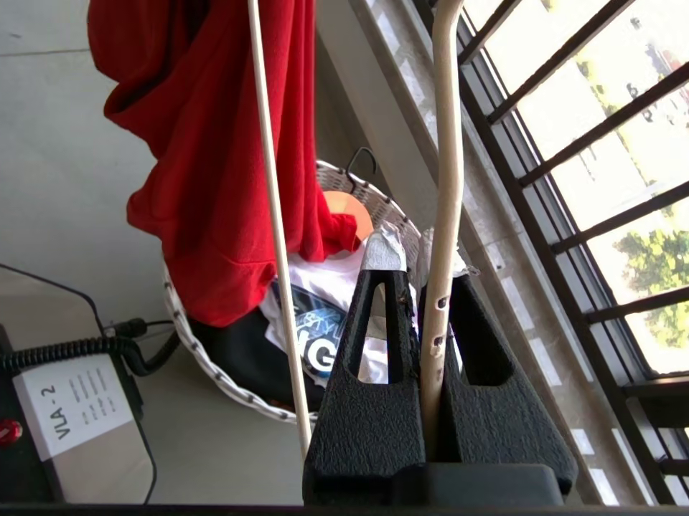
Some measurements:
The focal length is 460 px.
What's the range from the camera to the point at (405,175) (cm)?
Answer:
I'd say 95.2 centimetres.
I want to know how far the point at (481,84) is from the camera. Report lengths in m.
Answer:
Roughly 0.847 metres from the viewpoint.
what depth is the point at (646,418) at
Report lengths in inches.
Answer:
I'd say 29.1 inches.
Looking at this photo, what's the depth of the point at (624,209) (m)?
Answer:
0.705 metres or so.
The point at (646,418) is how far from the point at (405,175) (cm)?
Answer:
~61.5 centimetres
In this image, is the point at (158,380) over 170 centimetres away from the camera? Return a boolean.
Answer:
false
